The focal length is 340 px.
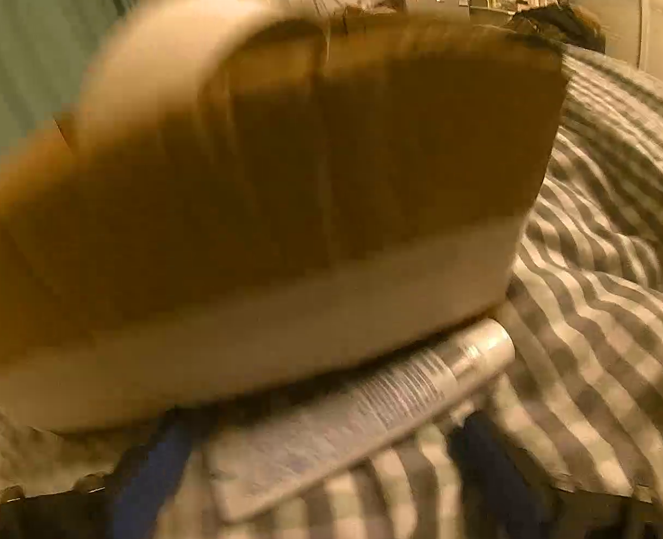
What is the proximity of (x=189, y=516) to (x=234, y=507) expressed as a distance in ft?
0.069

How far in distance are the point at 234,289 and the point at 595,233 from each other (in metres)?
0.190

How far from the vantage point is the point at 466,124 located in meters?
0.053

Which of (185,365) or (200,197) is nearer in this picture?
(200,197)

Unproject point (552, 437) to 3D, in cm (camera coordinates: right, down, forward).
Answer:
(7.1, 5.0, 7.9)

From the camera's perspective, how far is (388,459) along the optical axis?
0.089m

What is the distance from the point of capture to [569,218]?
6.05 inches

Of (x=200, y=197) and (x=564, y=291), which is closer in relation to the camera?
(x=200, y=197)

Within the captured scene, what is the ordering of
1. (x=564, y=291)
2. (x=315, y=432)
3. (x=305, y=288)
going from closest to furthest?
(x=305, y=288)
(x=315, y=432)
(x=564, y=291)

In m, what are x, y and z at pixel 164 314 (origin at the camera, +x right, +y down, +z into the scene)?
(-0.034, 0.008, 0.061)

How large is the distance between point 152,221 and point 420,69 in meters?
0.048

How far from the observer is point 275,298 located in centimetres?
6.7

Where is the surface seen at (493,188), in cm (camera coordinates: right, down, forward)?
(3.5, -1.9, 6.6)

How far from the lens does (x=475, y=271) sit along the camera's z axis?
0.275ft

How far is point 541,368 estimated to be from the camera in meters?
0.101

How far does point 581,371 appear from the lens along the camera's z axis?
94mm

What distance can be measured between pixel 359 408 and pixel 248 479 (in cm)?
4.1

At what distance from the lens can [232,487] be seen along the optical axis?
84 millimetres

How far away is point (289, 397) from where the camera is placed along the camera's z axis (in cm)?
10.4

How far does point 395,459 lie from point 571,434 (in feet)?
0.197

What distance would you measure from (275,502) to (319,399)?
36 millimetres

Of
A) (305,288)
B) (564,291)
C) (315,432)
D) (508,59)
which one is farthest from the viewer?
(564,291)

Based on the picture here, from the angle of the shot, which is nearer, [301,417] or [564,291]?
[301,417]
